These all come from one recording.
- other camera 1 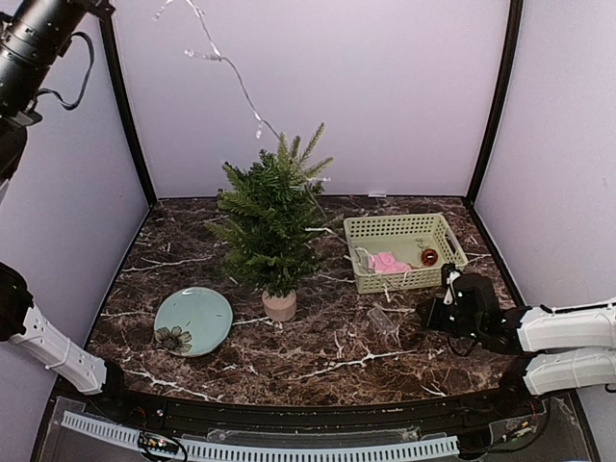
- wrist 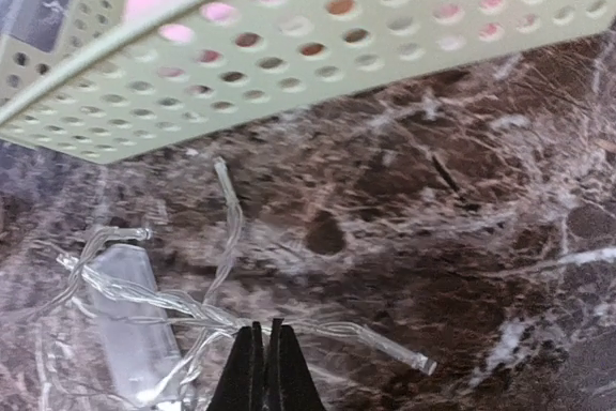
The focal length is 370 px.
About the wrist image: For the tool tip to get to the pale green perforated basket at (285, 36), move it 0.6 cm right, 7.4 cm up and 4.7 cm forward.
